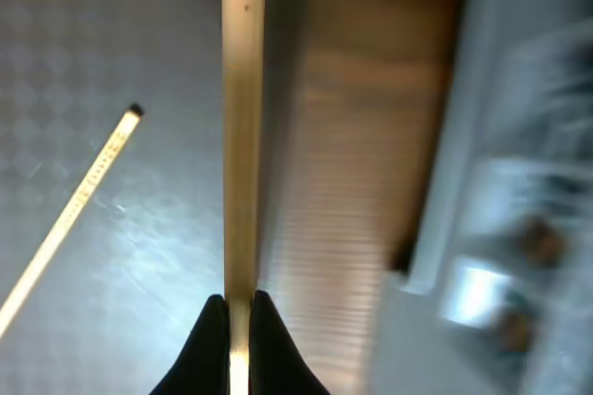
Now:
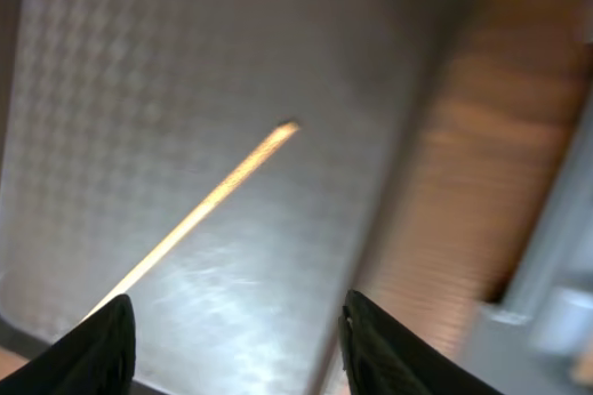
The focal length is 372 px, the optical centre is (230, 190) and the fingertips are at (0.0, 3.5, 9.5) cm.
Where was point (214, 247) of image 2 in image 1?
[84, 273]
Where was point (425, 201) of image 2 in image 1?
[308, 169]
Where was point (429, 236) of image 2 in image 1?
[321, 207]
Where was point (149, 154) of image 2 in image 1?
out of view
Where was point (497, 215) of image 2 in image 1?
[388, 171]
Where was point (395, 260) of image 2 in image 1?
[288, 240]
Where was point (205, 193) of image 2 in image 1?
[56, 213]
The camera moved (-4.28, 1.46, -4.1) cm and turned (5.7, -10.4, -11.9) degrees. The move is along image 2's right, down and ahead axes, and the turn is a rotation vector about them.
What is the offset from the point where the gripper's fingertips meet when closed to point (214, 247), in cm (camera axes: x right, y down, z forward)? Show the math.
Same point in image 1: (84, 273)
Lens distortion: small
Corrected for the turn = (84, 273) rotated by (-5.7, 10.4, 11.9) degrees = (138, 282)
Disparity in x = 138 - 214 = -76 px
Pixels from centre = 138 - 230 = -92 px
Depth = (focal length * move right - pixels from centre * move ahead) / disparity = (372 * (-4.28) - (-92) * (-4.1)) / (-76) = (-1592.16 - 377.2) / (-76) = -1969.36 / (-76) = 25.9 cm
Right of the camera = (x - centre x) * depth / focal length = (214 - 230) * 25.9 / 372 = -1.1 cm
Down from the camera = (y - centre y) * depth / focal length = (247 - 190) * 25.9 / 372 = 4.0 cm
From the fingertips = (right, down, depth) - fingertips = (-1.1, 4.0, 25.9) - (0.0, 3.5, 9.5) = (-1.1, 0.5, 16.4) cm
If I closed now, would that point be between the fingertips? no
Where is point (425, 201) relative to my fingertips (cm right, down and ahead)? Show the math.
Same point in image 1: (308, 169)
Lens distortion: small
Corrected for the turn = (308, 169) rotated by (-5.7, 10.4, 11.9) degrees = (381, 231)
Disparity in x = 381 - 425 = -44 px
Pixels from centre = 381 - 230 = 151 px
Depth = (focal length * move right - pixels from centre * move ahead) / disparity = (372 * (-4.28) - 151 * (-4.1)) / (-44) = (-1592.16 - (-619.1)) / (-44) = -973.06 / (-44) = 22.1 cm
Right of the camera = (x - centre x) * depth / focal length = (425 - 230) * 22.1 / 372 = 11.6 cm
Down from the camera = (y - centre y) * depth / focal length = (201 - 190) * 22.1 / 372 = 0.7 cm
From the fingertips = (right, down, depth) - fingertips = (11.6, 0.7, 22.1) - (0.0, 3.5, 9.5) = (11.6, -2.8, 12.6) cm
If I closed now, would that point be between the fingertips? no
